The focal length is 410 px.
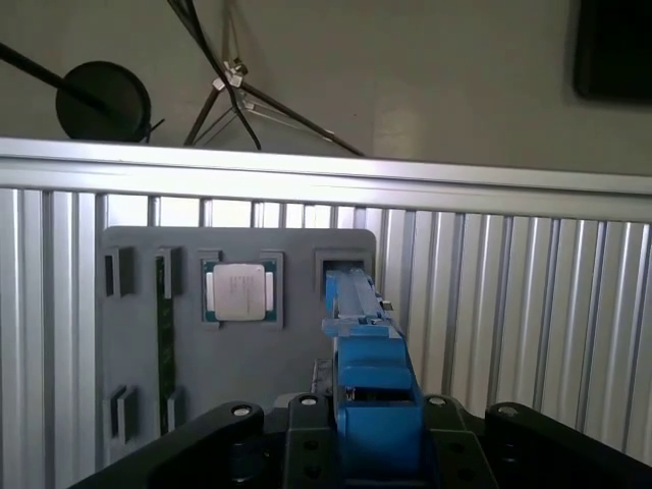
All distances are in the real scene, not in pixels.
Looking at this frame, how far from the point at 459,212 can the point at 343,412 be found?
262mm

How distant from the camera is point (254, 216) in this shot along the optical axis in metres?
0.316

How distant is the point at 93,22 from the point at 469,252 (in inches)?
47.34

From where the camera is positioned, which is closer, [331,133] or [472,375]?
[472,375]

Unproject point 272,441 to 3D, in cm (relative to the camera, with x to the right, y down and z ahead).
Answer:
(-1.4, 5.1, 10.7)

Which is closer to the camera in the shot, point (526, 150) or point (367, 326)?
point (367, 326)

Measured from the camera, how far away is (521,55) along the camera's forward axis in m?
1.152

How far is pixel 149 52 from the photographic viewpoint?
1.073 m

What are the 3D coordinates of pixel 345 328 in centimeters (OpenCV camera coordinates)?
(0.7, 2.7, 13.9)

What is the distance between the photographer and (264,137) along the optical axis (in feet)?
3.570

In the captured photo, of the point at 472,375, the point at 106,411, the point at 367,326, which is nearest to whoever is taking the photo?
the point at 367,326

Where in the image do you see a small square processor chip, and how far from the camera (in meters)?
[240,290], 0.298 meters

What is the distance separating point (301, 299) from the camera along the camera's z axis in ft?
1.020

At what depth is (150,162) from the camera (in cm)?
30.7

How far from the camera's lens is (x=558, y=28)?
116.0 cm

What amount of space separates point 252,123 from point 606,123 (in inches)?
40.36

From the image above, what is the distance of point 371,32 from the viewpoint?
111.7 cm

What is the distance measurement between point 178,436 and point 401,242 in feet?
0.842
